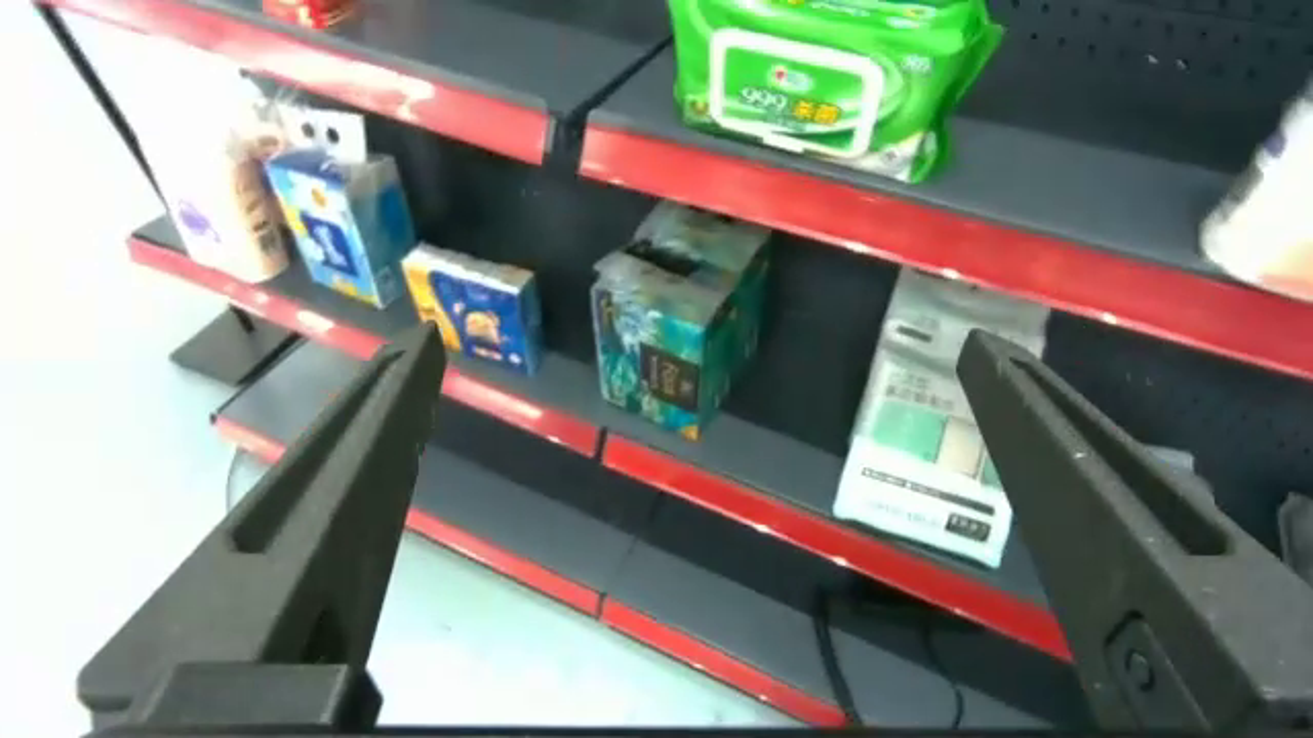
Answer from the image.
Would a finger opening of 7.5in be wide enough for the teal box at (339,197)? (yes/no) yes
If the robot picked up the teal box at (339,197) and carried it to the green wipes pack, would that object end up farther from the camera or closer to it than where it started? closer
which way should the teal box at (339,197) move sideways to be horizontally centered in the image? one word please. right
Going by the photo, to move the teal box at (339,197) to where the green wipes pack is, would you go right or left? right
